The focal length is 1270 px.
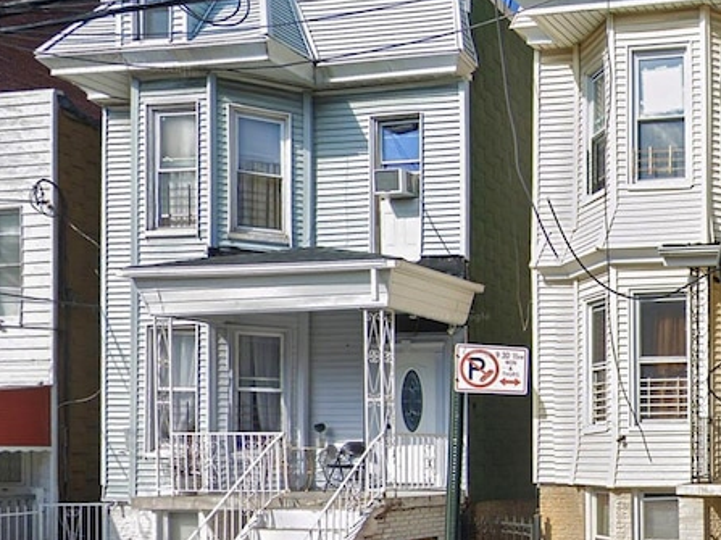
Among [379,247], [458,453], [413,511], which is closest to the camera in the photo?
[458,453]

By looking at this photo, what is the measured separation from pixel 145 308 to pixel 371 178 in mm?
3977

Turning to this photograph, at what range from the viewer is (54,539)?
66.1 ft

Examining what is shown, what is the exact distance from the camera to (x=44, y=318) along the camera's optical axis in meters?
20.6

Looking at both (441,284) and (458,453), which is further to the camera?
(441,284)

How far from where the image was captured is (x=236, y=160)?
63.5 feet

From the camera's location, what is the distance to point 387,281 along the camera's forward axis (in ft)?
54.5

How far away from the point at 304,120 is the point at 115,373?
4.92 metres

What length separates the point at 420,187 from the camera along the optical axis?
19.4 m

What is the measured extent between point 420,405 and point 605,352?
3.70 meters

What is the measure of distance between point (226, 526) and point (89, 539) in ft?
16.6

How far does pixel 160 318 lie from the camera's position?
727 inches

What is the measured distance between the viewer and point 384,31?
19.7 meters

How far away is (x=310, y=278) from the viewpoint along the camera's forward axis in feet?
56.0

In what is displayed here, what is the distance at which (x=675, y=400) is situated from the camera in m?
15.8

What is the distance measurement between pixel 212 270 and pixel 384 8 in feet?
17.3

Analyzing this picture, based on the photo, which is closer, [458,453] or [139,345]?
[458,453]

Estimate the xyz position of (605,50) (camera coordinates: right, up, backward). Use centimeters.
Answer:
(322, 287, -1678)

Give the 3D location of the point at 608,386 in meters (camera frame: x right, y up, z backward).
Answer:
(3.22, -1.50, -16.29)

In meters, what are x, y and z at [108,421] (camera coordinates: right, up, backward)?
(-3.93, -2.38, -20.00)

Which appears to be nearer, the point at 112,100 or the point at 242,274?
the point at 242,274

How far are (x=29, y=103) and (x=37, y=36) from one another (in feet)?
46.6

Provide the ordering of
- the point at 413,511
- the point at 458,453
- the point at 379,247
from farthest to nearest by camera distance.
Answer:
the point at 379,247, the point at 413,511, the point at 458,453
